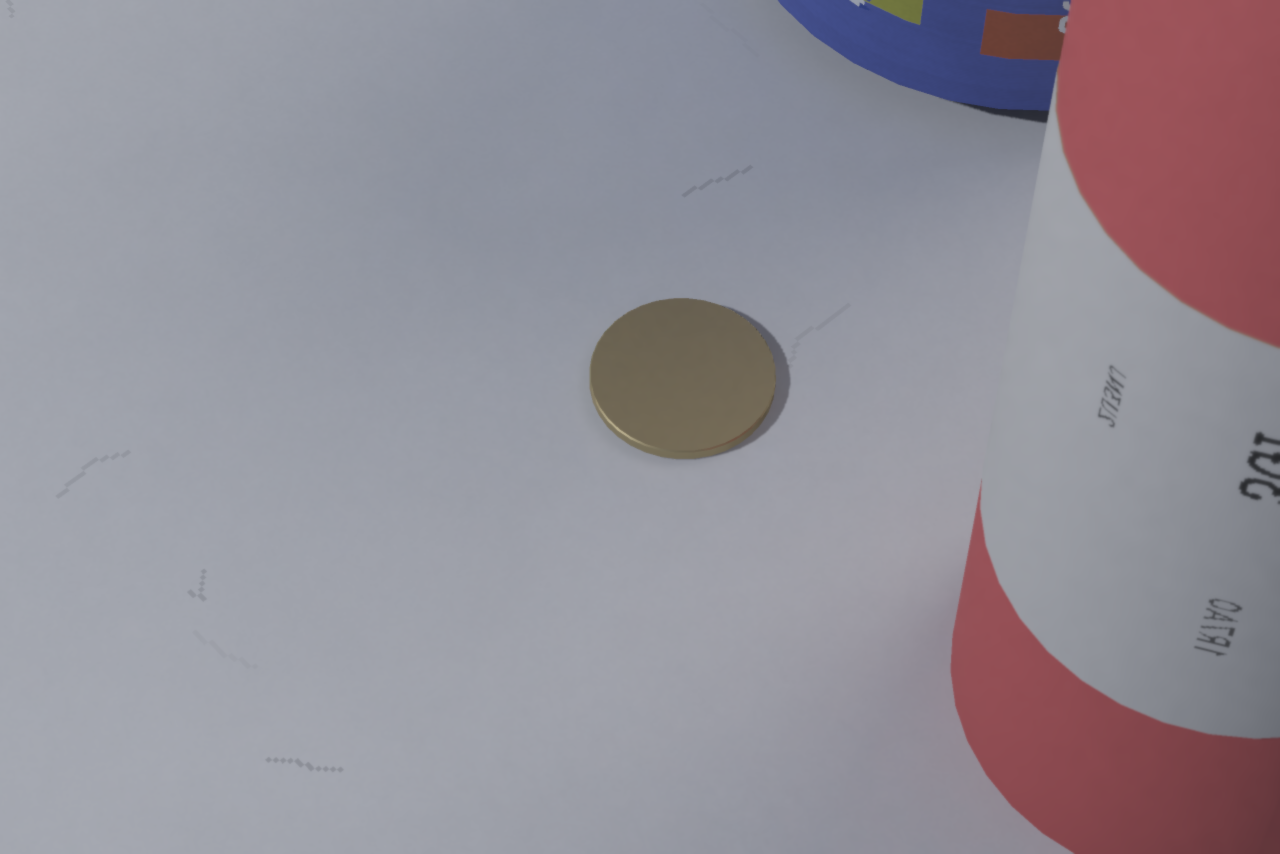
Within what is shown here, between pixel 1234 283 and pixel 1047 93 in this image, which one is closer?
pixel 1234 283

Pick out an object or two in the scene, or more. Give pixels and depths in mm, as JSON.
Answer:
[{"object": "coin", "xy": [682, 378], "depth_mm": 439}]

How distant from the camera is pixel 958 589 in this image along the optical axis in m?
0.424

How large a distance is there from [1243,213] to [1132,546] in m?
0.060

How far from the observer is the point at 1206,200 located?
295 mm

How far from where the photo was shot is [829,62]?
472mm

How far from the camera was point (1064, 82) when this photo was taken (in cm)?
31.6

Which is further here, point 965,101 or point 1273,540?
point 965,101

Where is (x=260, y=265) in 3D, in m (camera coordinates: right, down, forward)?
(-0.053, -0.023, 0.451)

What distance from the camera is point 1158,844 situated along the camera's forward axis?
0.393 meters

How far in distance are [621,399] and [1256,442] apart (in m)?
0.134

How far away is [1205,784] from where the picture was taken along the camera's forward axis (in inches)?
14.88

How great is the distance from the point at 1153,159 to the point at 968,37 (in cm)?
15.4

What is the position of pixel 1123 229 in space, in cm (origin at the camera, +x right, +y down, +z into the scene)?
(4.6, -1.9, 30.9)

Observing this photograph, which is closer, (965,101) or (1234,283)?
(1234,283)

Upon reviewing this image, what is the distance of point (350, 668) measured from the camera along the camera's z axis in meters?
0.416

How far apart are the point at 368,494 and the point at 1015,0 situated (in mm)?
110

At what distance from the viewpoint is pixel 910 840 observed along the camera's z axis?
404mm
